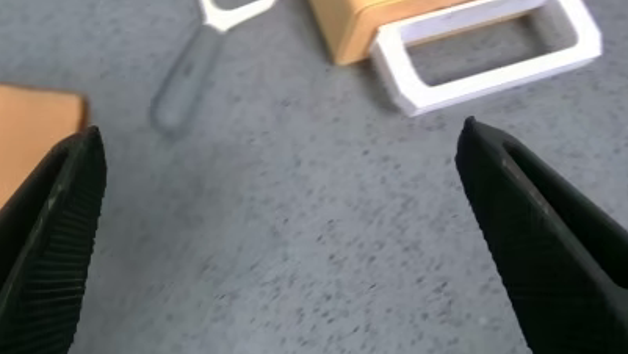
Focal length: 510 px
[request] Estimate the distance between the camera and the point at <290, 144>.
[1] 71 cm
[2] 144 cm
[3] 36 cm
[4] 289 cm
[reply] 3
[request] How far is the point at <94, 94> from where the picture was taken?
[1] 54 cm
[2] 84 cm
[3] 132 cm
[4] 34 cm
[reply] 4
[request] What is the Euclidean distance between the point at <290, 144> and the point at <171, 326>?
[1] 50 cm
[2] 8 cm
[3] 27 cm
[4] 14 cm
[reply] 4
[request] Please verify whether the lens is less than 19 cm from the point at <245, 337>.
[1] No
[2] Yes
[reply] 1
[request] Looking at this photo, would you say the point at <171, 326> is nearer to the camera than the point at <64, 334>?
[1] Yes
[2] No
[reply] 2
